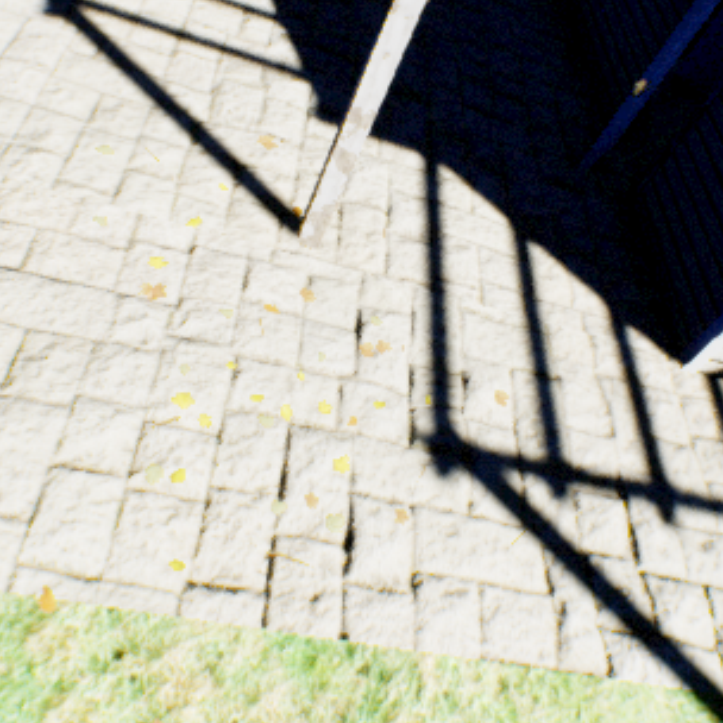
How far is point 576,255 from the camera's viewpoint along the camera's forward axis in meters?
6.44

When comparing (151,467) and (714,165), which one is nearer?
(151,467)

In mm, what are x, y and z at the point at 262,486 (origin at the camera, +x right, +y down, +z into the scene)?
(-526, 646, 4253)

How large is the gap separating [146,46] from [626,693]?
18.9 ft

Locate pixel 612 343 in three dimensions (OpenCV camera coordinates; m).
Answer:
(1.97, -0.17, 5.92)

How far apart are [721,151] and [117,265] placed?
15.8 ft

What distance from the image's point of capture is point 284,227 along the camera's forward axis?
17.9 ft

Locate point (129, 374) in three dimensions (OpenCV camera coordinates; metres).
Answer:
(-1.29, 0.05, 4.36)

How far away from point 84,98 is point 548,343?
390 cm

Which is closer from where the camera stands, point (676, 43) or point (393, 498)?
point (393, 498)

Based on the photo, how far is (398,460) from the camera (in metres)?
4.64

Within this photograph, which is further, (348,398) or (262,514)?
(348,398)

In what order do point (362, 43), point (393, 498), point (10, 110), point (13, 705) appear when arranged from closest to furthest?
point (13, 705), point (393, 498), point (10, 110), point (362, 43)

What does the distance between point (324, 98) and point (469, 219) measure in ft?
5.63

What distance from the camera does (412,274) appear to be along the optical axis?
18.4ft

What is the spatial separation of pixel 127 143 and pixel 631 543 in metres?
4.35

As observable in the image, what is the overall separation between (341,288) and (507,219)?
1.93 meters

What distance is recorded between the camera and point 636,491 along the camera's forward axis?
5125mm

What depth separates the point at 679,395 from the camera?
5823mm

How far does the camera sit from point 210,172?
552 centimetres

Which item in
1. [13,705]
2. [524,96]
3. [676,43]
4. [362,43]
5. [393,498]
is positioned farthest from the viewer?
[524,96]

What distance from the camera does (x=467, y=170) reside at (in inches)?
261

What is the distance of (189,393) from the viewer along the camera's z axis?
4406 millimetres
